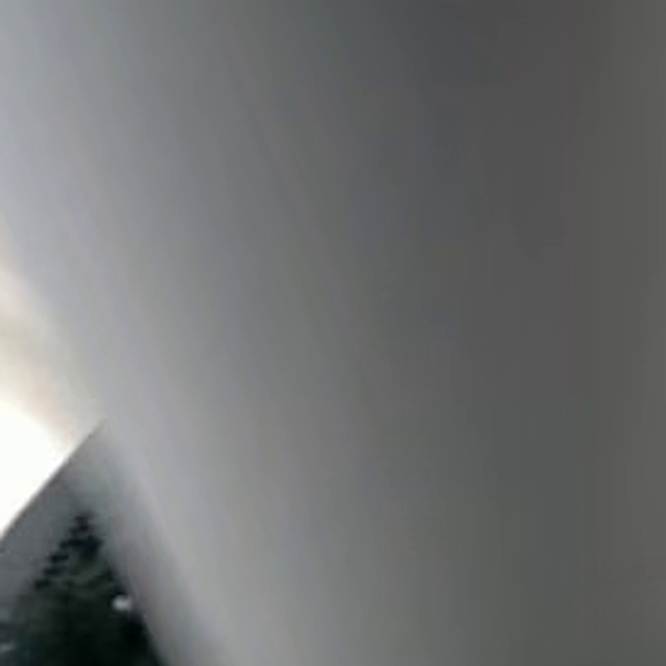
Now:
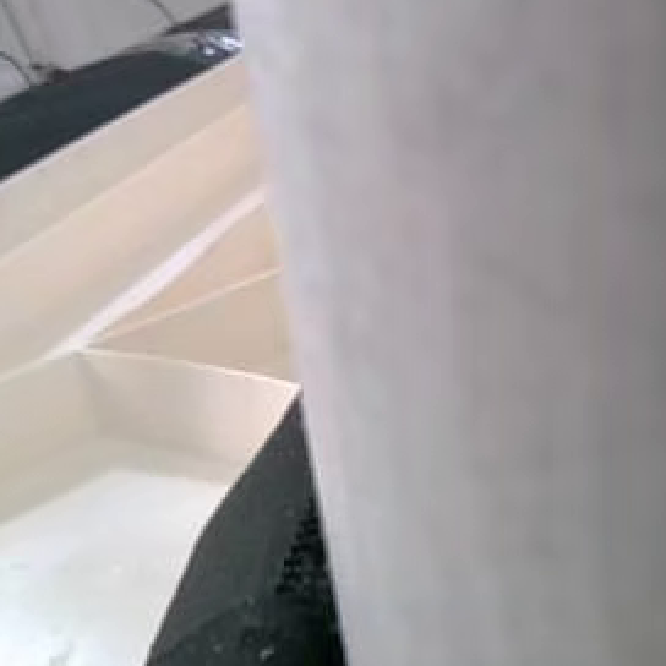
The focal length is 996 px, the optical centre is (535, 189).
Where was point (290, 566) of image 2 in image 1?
on the gripper
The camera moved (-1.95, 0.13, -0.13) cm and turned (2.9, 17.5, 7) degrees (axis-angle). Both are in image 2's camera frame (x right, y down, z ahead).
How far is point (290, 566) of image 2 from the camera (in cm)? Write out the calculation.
Same point in image 1: it moves with the camera, so can't triangulate
Estimated depth ≈ 6.7 cm
